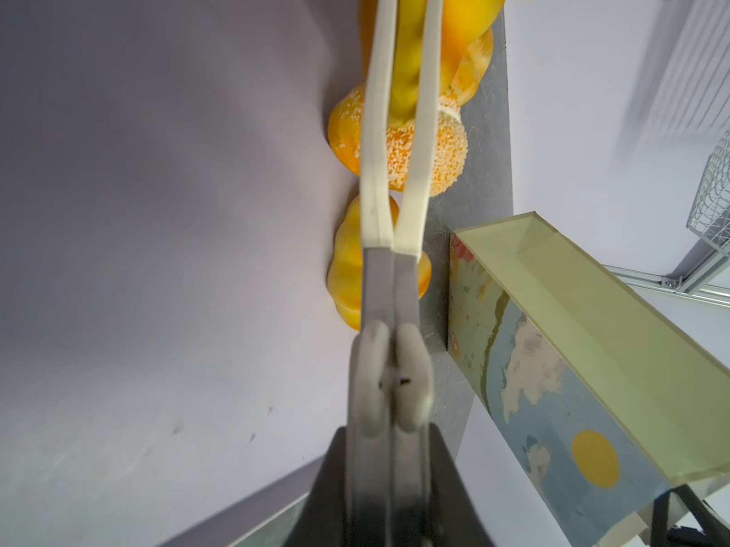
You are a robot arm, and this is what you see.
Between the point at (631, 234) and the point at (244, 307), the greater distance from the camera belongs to the point at (631, 234).
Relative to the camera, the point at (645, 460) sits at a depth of 7.2 in.
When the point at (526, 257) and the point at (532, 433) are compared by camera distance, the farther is the point at (526, 257).
